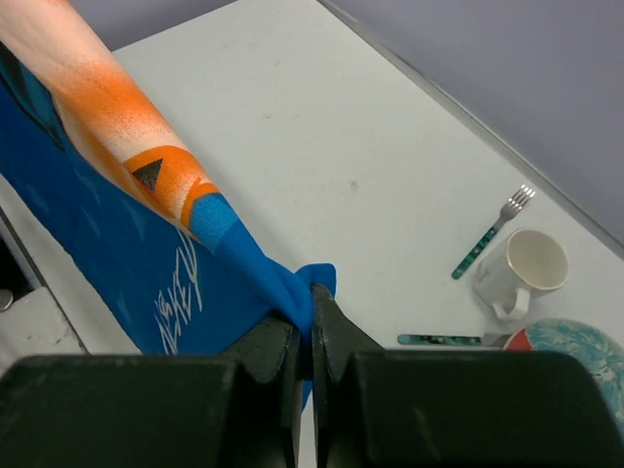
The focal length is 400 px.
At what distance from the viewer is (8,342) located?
1.557 ft

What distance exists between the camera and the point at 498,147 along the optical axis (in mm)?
714

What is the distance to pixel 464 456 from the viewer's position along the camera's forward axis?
0.03 meters

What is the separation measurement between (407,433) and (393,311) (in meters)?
0.53

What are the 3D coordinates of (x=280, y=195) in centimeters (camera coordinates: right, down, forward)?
(-4.8, -6.0, 61.1)

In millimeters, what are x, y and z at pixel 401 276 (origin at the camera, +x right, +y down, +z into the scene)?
(129, 61, 573)

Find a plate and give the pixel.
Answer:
(582, 359)

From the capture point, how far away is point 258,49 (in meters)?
0.75

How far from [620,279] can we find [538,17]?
1.350ft

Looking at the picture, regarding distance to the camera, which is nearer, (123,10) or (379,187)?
(379,187)

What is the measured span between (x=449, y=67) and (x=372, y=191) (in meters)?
0.30

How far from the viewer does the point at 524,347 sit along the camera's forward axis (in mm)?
527

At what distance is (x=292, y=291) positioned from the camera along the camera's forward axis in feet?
0.37

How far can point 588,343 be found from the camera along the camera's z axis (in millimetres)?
536

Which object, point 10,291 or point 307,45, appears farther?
point 307,45

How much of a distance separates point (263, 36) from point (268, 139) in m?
0.26

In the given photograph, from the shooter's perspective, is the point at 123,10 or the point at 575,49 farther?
the point at 123,10

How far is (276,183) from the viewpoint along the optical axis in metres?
0.62
